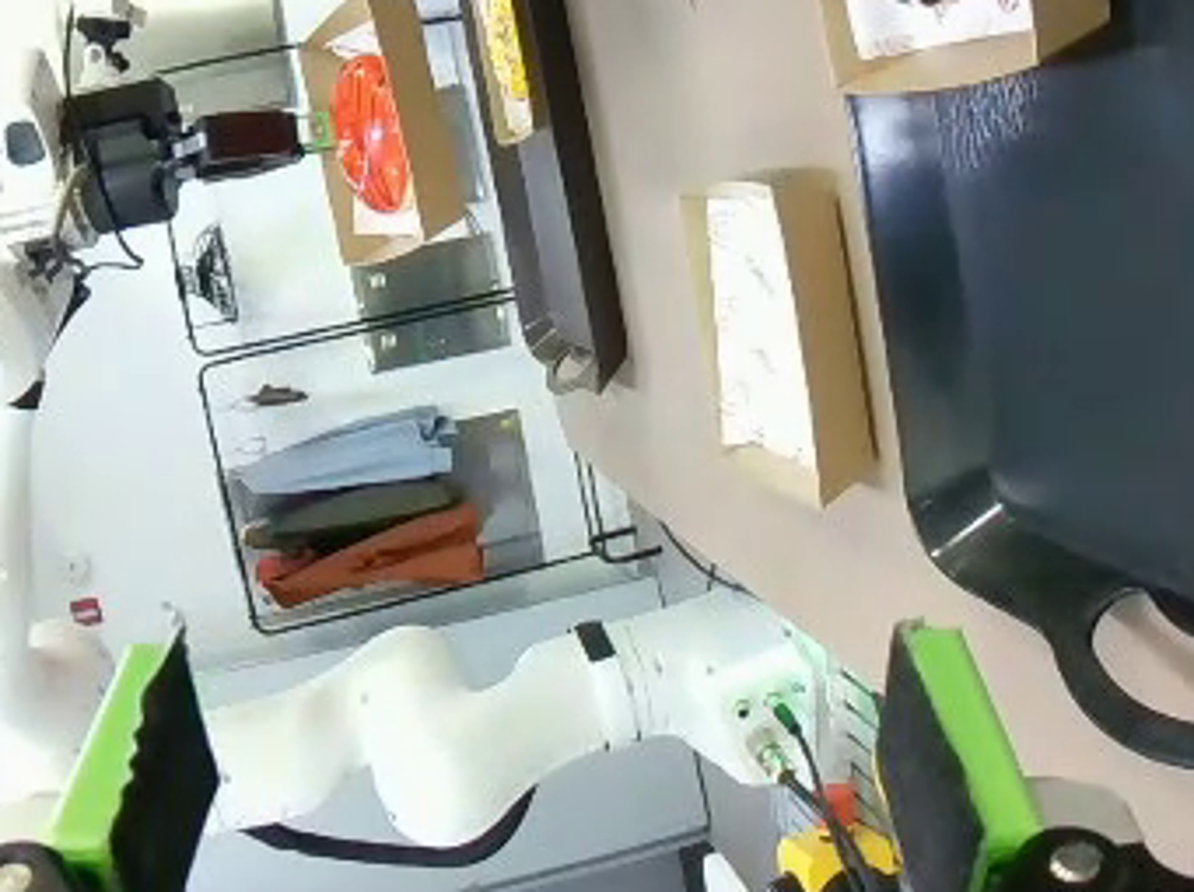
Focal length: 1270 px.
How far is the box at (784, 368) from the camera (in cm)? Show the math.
Real size ≈ 14.8 cm
Edges: (756, 178), (805, 503)
Apparent size = √((805 - 756)² + (503 - 178)²) = 329 px
Distance = focal length · real size / apparent size = 1270 · 14.8 / 329 = 57.1 cm
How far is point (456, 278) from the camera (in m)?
4.531
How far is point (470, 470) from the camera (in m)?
4.578
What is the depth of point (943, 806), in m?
0.105
